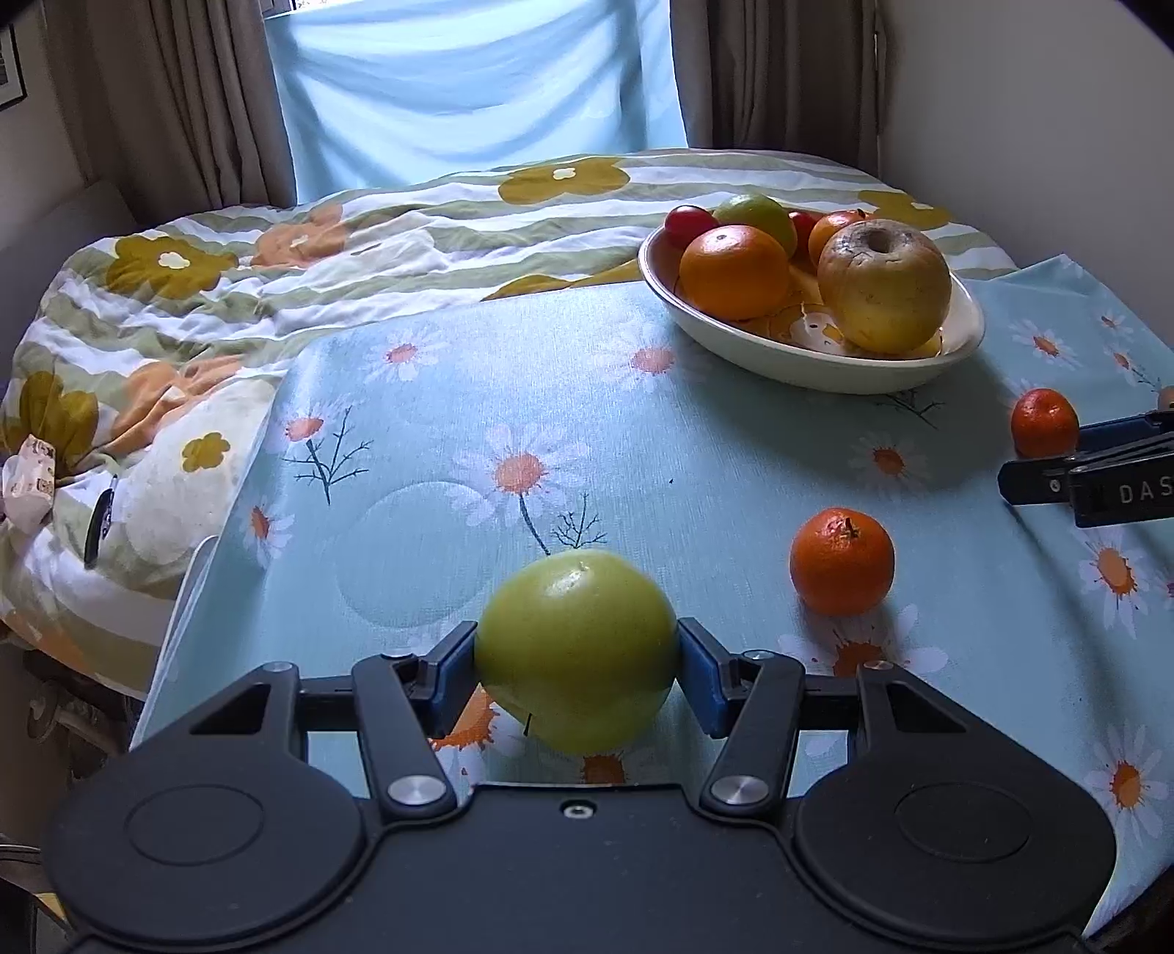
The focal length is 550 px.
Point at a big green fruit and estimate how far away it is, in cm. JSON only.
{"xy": [577, 637], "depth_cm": 12.0}
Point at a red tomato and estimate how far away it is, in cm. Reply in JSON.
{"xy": [687, 223], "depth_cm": 28.9}
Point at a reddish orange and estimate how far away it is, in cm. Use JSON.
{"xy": [841, 555], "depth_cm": 15.7}
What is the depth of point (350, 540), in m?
0.218
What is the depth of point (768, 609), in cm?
17.9
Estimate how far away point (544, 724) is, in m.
0.126
